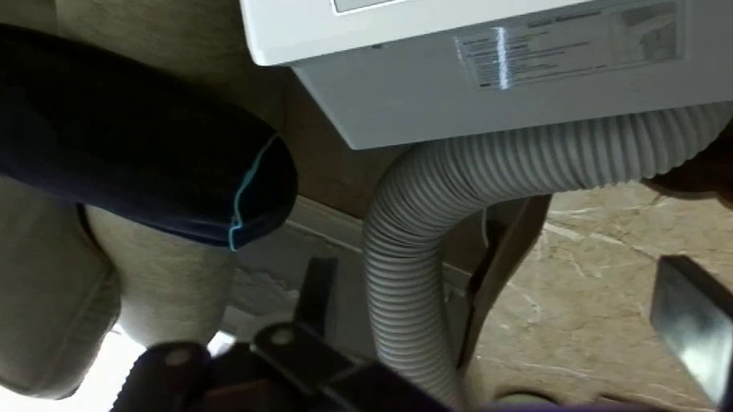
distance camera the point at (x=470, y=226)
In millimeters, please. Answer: 1648 mm from the camera.
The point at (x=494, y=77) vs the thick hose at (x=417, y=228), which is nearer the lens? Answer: The point at (x=494, y=77) is closer.
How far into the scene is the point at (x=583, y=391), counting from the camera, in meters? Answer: Around 1.02 m.
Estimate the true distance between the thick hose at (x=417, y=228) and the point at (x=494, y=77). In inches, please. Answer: It comes to 17 in.
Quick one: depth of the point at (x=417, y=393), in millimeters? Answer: I'd estimate 91 mm.
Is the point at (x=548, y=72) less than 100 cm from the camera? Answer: yes
